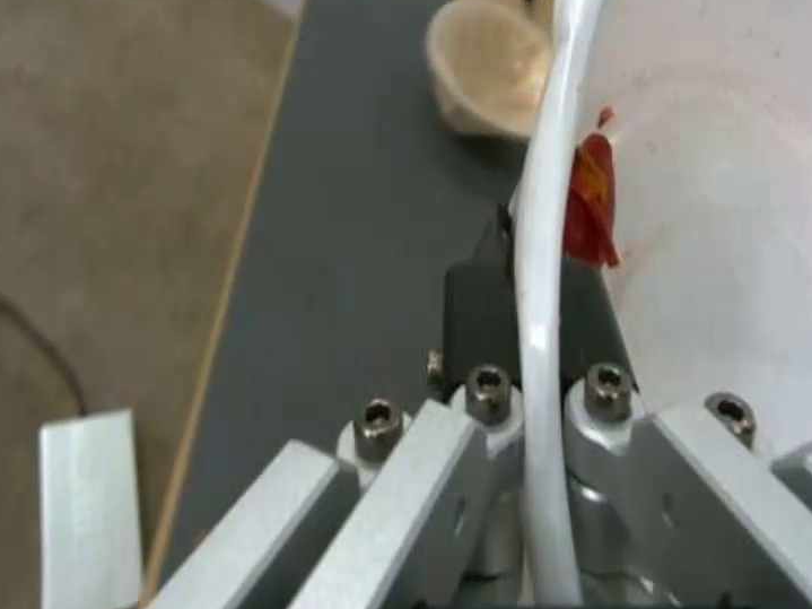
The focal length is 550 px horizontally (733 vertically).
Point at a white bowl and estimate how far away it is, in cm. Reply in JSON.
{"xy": [487, 54], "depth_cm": 69.4}
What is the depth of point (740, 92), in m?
0.187
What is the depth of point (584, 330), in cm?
10.6
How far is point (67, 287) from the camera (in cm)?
106.1
